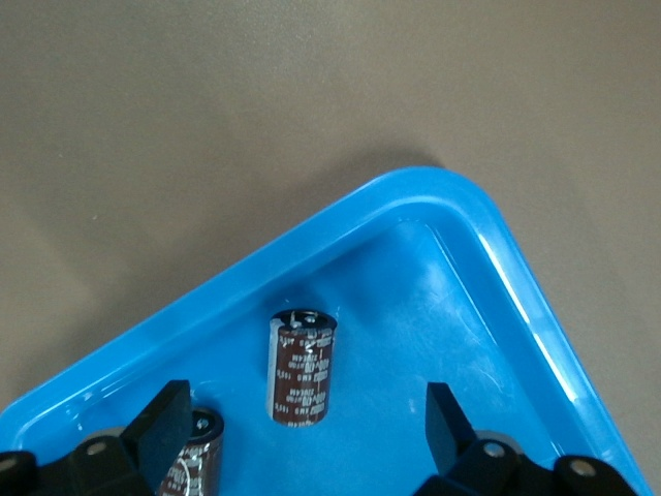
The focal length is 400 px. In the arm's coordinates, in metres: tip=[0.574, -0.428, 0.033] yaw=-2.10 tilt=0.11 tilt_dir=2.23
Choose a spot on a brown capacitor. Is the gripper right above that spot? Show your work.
Brown capacitor: pixel (301, 364)
Going straight down, the gripper lands at: (310, 392)
Gap right in the image ≈ -0.003 m
Gap up in the image ≈ 0.013 m
Image right, in the arm's axes = (cos(yaw), sin(yaw)) = (cos(-2.10), sin(-2.10)) = (-0.505, -0.863)
Image up, in the arm's axes = (-sin(yaw), cos(yaw)) = (0.863, -0.505)
Move = gap right * image right + gap up * image up = -0.003 * (-0.505, -0.863) + 0.013 * (0.863, -0.505) = (0.013, -0.004) m
Goal = tip + move = (0.574, -0.428) + (0.013, -0.004) = (0.587, -0.432) m
Length of the move = sqrt(0.013^2 + (-0.004)^2) = 0.014 m
Lined up (within 0.02 m)? 0.014 < 0.02, so yes
